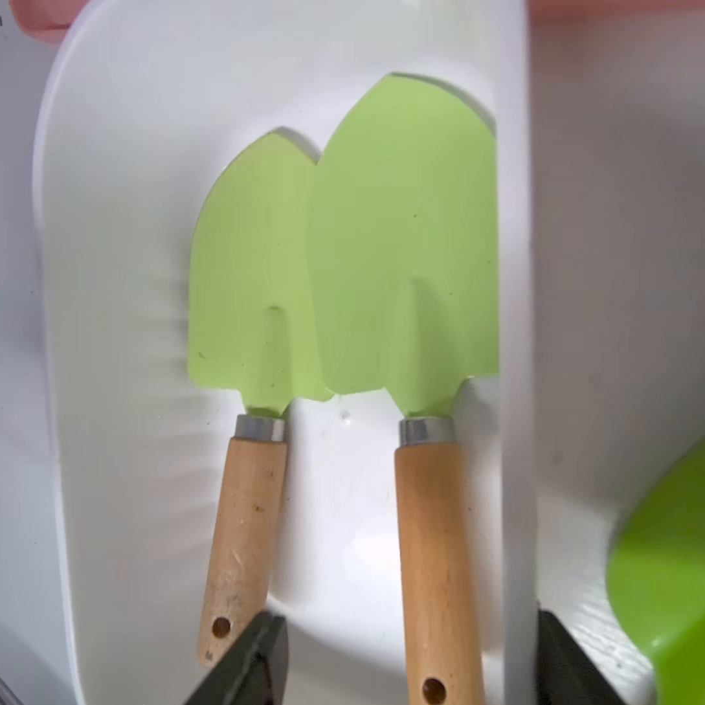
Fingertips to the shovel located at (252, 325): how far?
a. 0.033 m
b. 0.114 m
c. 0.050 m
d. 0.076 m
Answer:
b
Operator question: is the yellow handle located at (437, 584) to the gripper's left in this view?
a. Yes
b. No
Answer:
b
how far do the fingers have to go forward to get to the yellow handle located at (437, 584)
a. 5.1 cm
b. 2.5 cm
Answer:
b
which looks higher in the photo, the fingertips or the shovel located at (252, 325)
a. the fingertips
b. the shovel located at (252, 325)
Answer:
b
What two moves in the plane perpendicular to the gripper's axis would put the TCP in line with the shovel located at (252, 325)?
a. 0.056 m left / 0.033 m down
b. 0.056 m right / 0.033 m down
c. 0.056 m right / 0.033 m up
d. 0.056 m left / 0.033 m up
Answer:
d
